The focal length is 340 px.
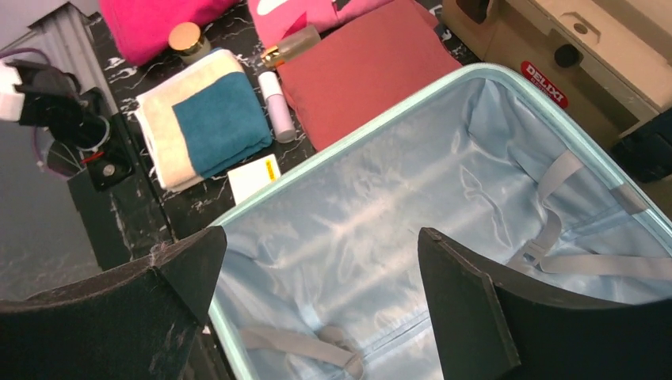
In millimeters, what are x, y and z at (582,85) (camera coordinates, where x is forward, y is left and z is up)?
(373, -270, 119)

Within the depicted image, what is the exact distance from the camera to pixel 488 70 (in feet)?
1.289

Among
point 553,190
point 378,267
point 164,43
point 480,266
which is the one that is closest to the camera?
point 480,266

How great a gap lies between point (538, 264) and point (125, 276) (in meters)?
0.450

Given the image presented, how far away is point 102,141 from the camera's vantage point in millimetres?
566

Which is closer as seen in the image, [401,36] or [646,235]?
[646,235]

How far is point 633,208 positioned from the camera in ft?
1.088

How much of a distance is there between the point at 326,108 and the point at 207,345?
0.375 meters

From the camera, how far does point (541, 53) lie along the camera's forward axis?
402mm

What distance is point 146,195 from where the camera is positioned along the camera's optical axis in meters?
0.545

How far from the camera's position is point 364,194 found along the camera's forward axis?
0.472 meters

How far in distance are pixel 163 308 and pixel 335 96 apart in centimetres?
46.3

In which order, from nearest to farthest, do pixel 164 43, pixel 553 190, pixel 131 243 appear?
pixel 553 190, pixel 131 243, pixel 164 43

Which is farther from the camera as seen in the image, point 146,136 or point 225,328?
point 146,136

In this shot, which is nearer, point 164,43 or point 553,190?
point 553,190

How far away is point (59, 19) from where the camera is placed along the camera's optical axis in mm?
688

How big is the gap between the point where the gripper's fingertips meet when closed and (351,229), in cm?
31.9

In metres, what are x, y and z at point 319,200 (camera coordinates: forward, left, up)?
(0.458, 0.022, -0.009)

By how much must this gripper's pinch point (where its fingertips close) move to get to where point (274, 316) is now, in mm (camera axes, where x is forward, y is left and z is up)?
(254, 65, -127)

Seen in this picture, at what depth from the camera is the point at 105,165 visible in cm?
56.7

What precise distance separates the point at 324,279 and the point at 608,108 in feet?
1.229

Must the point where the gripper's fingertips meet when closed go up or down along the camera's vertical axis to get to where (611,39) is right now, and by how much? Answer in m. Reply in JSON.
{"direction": "up", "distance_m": 0.157}

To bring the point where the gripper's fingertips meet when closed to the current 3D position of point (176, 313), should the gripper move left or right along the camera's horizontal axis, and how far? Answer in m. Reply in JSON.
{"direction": "left", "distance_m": 0.041}

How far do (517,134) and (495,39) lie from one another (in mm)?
138

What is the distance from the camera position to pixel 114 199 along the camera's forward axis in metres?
0.548

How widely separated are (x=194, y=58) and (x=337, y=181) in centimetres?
35.2

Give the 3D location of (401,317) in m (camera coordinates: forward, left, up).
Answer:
(0.424, -0.080, -0.153)
